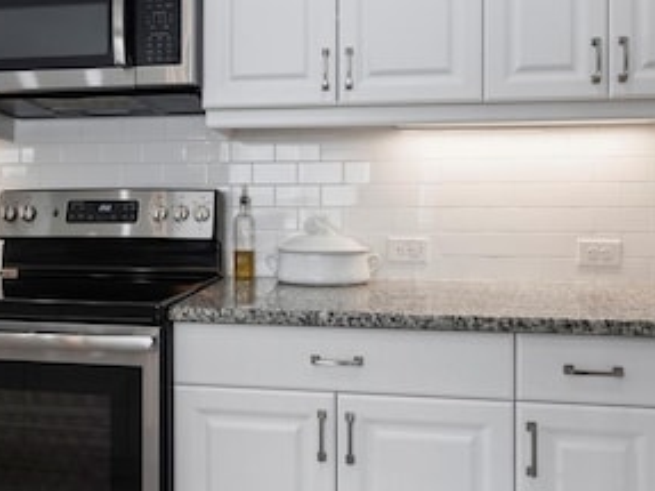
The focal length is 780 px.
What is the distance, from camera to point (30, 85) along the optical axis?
7.06ft

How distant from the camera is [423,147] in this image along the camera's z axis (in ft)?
7.96

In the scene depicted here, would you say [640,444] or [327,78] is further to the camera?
[327,78]

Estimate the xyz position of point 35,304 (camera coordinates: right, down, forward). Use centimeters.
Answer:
(-68, 14, 178)

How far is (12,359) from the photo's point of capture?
180 cm

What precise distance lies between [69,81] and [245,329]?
90 cm

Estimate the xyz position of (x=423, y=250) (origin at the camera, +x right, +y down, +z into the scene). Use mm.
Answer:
(288, 13, 2432)

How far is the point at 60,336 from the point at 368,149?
3.69ft

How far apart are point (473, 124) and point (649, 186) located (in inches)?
23.5

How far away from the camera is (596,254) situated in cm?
238

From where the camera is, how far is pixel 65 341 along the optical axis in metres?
1.77

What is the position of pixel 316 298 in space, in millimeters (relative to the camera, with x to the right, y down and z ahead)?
(-33, 134, 2010)

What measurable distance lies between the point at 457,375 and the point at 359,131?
95 cm

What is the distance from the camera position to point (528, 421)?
5.74 ft

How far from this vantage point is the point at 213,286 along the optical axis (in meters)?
2.23

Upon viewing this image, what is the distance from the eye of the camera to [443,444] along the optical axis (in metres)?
1.78

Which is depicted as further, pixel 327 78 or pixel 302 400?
pixel 327 78

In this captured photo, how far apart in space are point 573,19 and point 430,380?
3.32ft

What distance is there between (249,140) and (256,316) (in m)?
0.85

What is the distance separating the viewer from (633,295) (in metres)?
2.11
